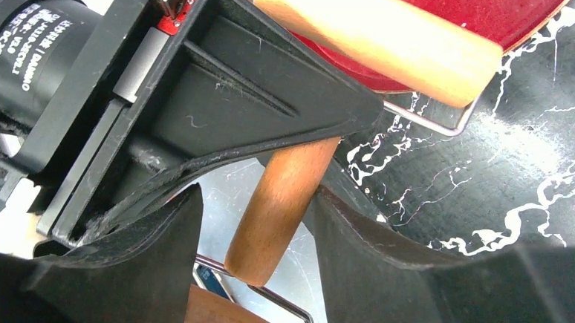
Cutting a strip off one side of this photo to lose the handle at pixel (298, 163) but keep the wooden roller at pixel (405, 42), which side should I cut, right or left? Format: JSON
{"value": "left"}
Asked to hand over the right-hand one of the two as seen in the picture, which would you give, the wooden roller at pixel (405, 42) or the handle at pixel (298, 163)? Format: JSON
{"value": "the wooden roller"}
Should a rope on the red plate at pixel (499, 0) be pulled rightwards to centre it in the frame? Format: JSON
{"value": "no"}
